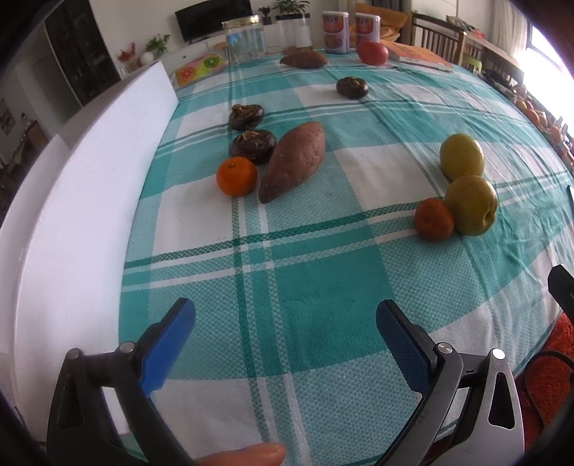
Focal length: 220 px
Prompt: Scanning the image left to right, which of the small orange at <236, 177> or the tomato at <377, 58> would the arm reach last?
Response: the tomato

Prompt: Comparing closeness to the camera, which of these claims is a mistake: the sweet potato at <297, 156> is nearer or the tomato at <377, 58> is nearer?
Response: the tomato is nearer

Prompt: With y pointing up, when moving the mouse from the tomato at <377, 58> to the small orange at <236, 177>, is the vertical offset positive or negative?
Response: negative

Prompt: If a person has spotted the small orange at <236, 177>, is looking leftward in the picture the right advice for finding the tomato at <377, 58>?
Response: no

